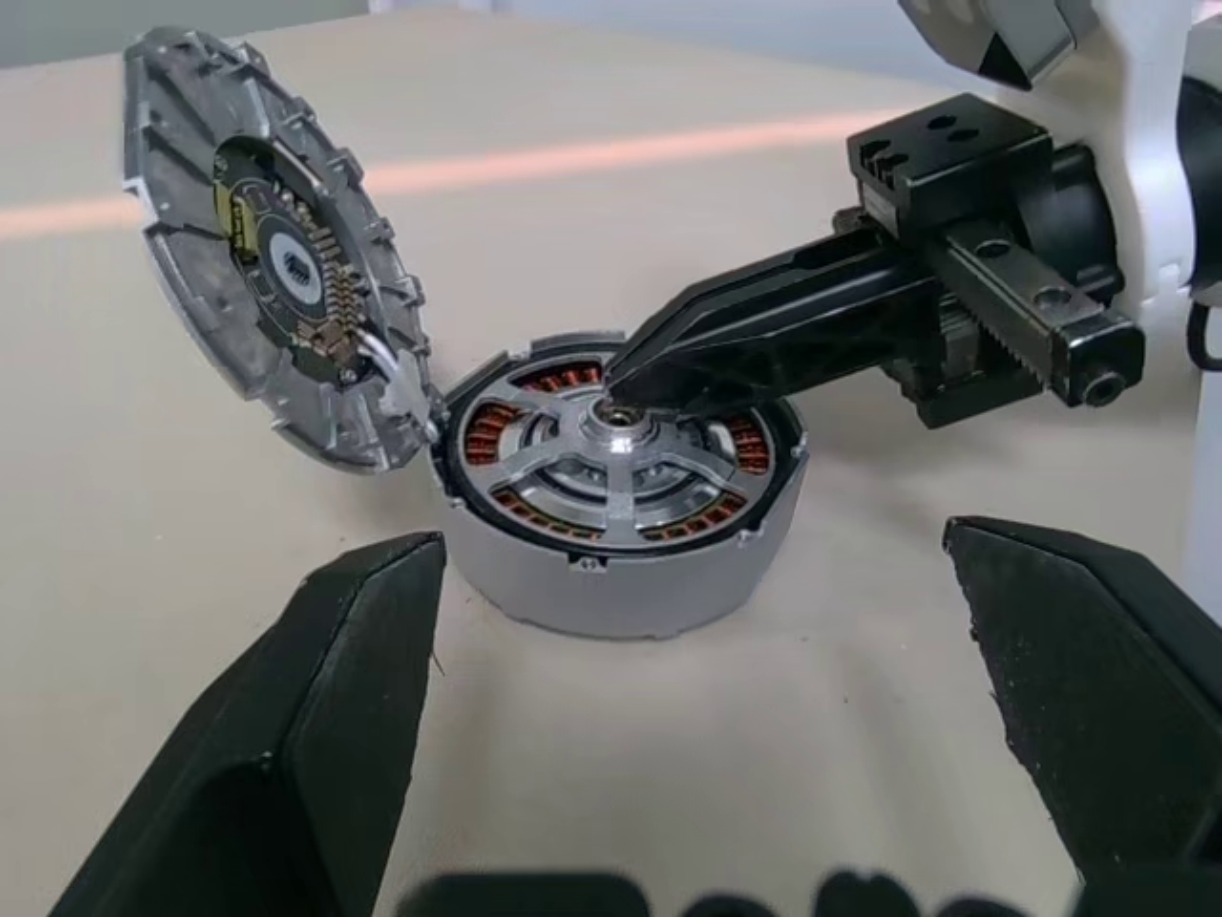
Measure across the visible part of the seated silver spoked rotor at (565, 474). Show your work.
Real size ≈ 8.0 cm
Endpoints: (441, 437), (781, 539)
Size in the image = √((781 - 441)² + (539 - 437)²) = 355 px
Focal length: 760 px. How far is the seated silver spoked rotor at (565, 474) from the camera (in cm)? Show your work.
Depth = focal length · real size / size in the image = 760 · 8.0 / 355 = 17.1 cm
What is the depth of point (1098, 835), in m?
0.07
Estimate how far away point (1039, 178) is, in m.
0.14
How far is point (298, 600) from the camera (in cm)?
7.8
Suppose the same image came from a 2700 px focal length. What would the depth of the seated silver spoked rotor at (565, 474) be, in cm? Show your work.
Depth = focal length · real size / size in the image = 2700 · 8.0 / 355 = 60.8 cm
